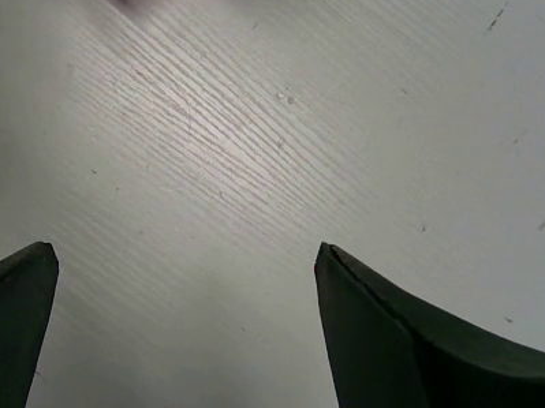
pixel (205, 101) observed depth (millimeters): 258
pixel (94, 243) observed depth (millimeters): 245
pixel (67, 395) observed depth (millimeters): 240
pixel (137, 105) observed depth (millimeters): 252
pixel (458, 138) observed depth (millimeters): 279
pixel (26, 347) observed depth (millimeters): 120
